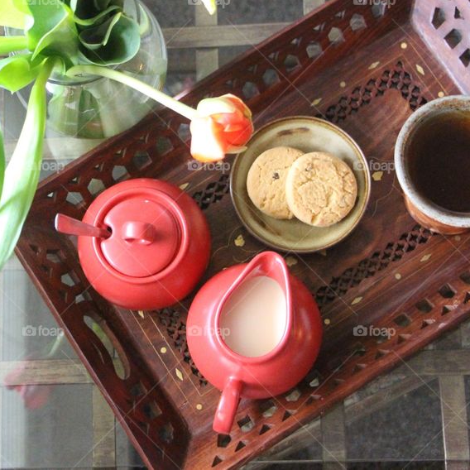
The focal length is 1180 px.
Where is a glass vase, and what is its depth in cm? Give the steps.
Position in the image: (107, 94)
Opposite edges: (63, 136), (160, 30)
Apparent size = √((160 - 63)² + (136 - 30)²) = 144 px
Physical size ≈ 11.2 cm
Distance from the camera = focal length · physical size / apparent size = 1180 · 11.2 / 144 = 91.8 cm
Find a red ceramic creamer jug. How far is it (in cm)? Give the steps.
Position in the image: (252, 333)
Opposite edges: (223, 432), (275, 253)
Apparent size = √((275 - 223)² + (432 - 253)²) = 186 px
Physical size ≈ 13.9 cm
Distance from the camera = focal length · physical size / apparent size = 1180 · 13.9 / 186 = 88.2 cm
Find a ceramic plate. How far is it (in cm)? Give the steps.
Position in the image: (305, 142)
Opposite edges: (279, 248), (318, 119)
Apparent size = √((318 - 279)² + (248 - 119)²) = 135 px
Physical size ≈ 11.1 cm
Distance from the camera = focal length · physical size / apparent size = 1180 · 11.1 / 135 = 97.0 cm
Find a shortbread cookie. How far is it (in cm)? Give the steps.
Position in the image: (320, 189)
Opposite edges: (307, 154), (333, 223)
Apparent size = √((333 - 307)² + (223 - 154)²) = 74 px
Physical size ≈ 5.9 cm
Distance from the camera = focal length · physical size / apparent size = 1180 · 5.9 / 74 = 94.1 cm
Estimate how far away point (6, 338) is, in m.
1.014
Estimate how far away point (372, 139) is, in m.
0.985
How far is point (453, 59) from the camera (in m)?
0.979
